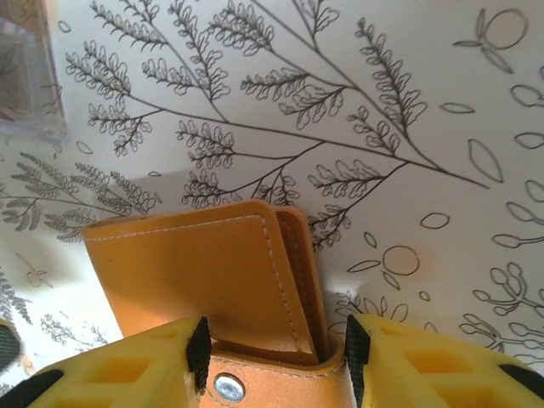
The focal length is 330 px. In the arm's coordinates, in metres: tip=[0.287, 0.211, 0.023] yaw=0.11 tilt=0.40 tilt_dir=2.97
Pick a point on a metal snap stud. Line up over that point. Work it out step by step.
Metal snap stud: at (229, 387)
Where the gripper would land: (278, 330)
Error right in the picture ≈ -0.013 m
Error up in the picture ≈ -0.020 m
Picture right, in the arm's axes = (cos(yaw), sin(yaw)) = (cos(0.11), sin(0.11)) = (0.994, 0.110)
Picture up, in the arm's axes = (-sin(yaw), cos(yaw)) = (-0.110, 0.994)
Move = error right * picture right + error up * picture up = -0.013 * (0.994, 0.110) + (-0.020) * (-0.110, 0.994) = (-0.011, -0.021) m
Goal = tip + move = (0.287, 0.211) + (-0.011, -0.021) = (0.276, 0.190) m
Length of the move = sqrt((-0.011)^2 + (-0.021)^2) = 0.024 m
Lined up before the move (within 0.02 m)? 0.024 >= 0.02, so no
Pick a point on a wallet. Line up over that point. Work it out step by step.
Wallet: at (233, 263)
Where the gripper would land: (278, 330)
Error right in the picture ≈ -0.010 m
Error up in the picture ≈ 0.022 m
Picture right, in the arm's axes = (cos(yaw), sin(yaw)) = (cos(0.11), sin(0.11)) = (0.994, 0.110)
Picture up, in the arm's axes = (-sin(yaw), cos(yaw)) = (-0.110, 0.994)
Move = error right * picture right + error up * picture up = -0.010 * (0.994, 0.110) + 0.022 * (-0.110, 0.994) = (-0.012, 0.021) m
Goal = tip + move = (0.287, 0.211) + (-0.012, 0.021) = (0.275, 0.232) m
Length of the move = sqrt((-0.012)^2 + 0.021^2) = 0.024 m
Lined up before the move (within 0.02 m)? 0.024 >= 0.02, so no
